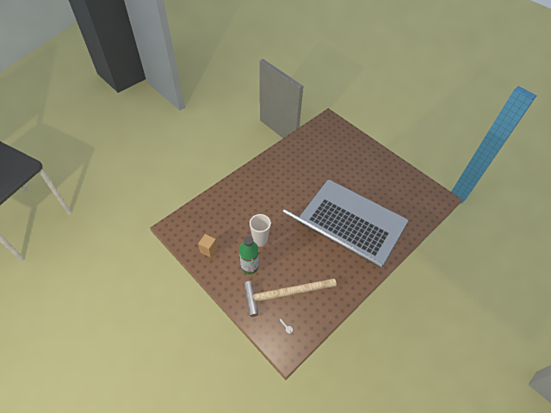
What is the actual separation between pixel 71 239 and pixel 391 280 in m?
1.93

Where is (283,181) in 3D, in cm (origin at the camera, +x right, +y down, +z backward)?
(3.2, -9.5, -159.2)

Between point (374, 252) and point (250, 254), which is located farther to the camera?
point (374, 252)

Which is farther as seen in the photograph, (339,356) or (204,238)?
(339,356)

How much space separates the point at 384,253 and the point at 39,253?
205.8 centimetres

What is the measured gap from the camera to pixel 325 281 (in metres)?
1.32

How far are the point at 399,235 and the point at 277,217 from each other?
1.440ft

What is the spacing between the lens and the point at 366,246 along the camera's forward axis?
55.87 inches

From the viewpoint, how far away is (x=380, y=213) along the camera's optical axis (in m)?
1.50

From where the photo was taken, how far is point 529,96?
6.625ft

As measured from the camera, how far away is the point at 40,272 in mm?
2367

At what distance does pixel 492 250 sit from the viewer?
2527 mm

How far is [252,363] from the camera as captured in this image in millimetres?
2104

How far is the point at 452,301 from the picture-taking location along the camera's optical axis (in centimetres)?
232.8

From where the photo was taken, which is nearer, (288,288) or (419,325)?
(288,288)

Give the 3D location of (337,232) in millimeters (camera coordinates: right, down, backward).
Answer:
(221, 93, -1450)

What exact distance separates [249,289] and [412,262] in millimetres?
1477
